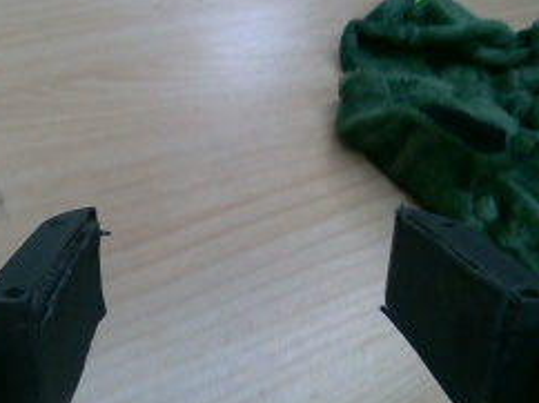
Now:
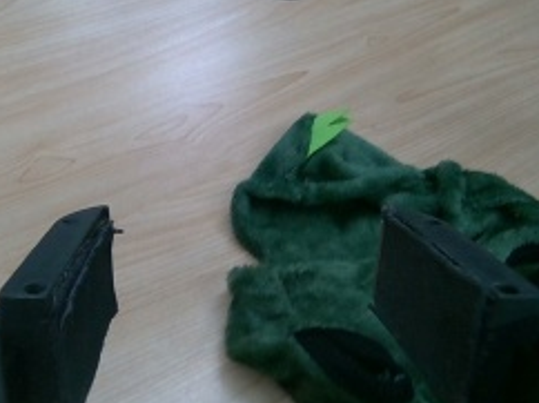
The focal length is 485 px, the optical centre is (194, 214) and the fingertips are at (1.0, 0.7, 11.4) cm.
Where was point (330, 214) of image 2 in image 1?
[426, 62]
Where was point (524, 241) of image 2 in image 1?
out of view
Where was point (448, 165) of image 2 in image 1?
out of view
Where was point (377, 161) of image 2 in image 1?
[473, 24]
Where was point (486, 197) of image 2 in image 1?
out of view
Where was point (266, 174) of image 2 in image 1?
[374, 18]
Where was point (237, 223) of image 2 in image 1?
[344, 55]
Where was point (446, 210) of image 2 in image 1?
[538, 53]
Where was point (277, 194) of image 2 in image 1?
[383, 33]
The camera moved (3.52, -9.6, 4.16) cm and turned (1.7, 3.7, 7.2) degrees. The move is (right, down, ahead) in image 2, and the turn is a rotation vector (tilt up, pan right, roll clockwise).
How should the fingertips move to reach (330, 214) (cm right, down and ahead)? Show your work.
Same point in image 1: (426, 62)
Lens distortion: small
Corrected for the turn = (426, 62) rotated by (-1.7, -3.7, -7.2) degrees = (368, 57)
Parallax in y = 57 − 214 = -157 px
Pixels from centre = 57 − 214 = -157 px
Depth = (focal length × move down − pixels from centre × move ahead) / parallax = (485 × (-9.6) − (-157) × 4.16) / (-157) = (-4656 − (-653.12)) / (-157) = -4002.88 / (-157) = 25.5 cm
Right of the camera = (x − centre x) × depth / focal length = (330 − 194) × 25.5 / 485 = 7.2 cm
Down from the camera = (y − centre y) × depth / focal length = (214 − 214) × 25.5 / 485 = 0.0 cm
From the fingertips = (right, down, depth) − fingertips = (7.2, 0.0, 25.5) − (1.0, 0.7, 11.4) = (6.2, -0.7, 14.1) cm
Is that point where the fingertips would close? no
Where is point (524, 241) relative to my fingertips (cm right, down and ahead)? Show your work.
Same point in image 1: out of view, so can't triangulate
Depth by eye ≈ 20.8 cm
Right of the camera ≈ 14.3 cm
Down from the camera ≈ 1.2 cm
From the fingertips = (right, down, depth) − fingertips = (14.3, 1.2, 20.8) − (1.0, 0.7, 11.4) = (13.3, 0.5, 9.4) cm
Is that point where the fingertips would close? no
